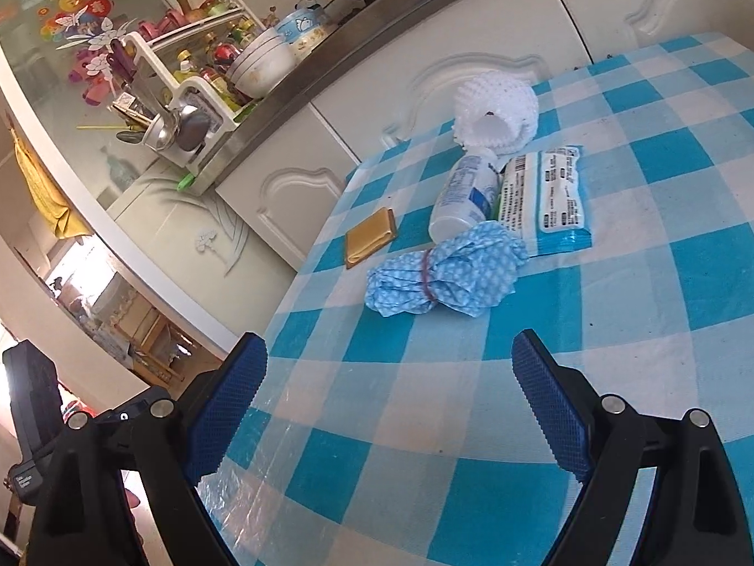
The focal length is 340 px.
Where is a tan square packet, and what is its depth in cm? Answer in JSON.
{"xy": [371, 238], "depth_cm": 33.7}
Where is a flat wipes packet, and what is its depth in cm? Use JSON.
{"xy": [550, 199], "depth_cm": 20.8}
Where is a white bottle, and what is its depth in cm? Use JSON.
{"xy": [462, 196], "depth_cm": 23.1}
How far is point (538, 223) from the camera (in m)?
0.20
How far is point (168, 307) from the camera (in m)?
0.68
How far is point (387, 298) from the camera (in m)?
0.21
